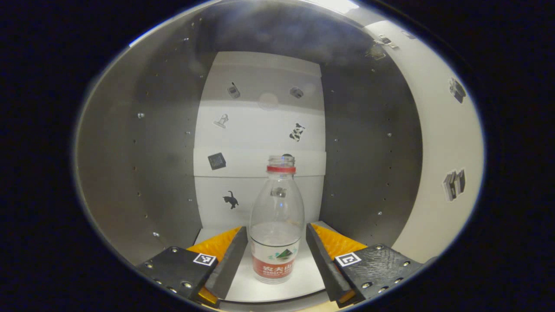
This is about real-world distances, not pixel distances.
Operator: How far is point [364, 147] from point [236, 138]?
Robot: Roughly 0.303 m.
Operator: Quick one: depth of point [236, 138]?
Robot: Around 0.338 m.
Operator: Work out how far point [294, 207] is from point [217, 228].
Robot: Looks like 0.323 m.
Operator: In this image, is point [364, 147] over 0.61 m away from the camera? True or false?
Robot: false
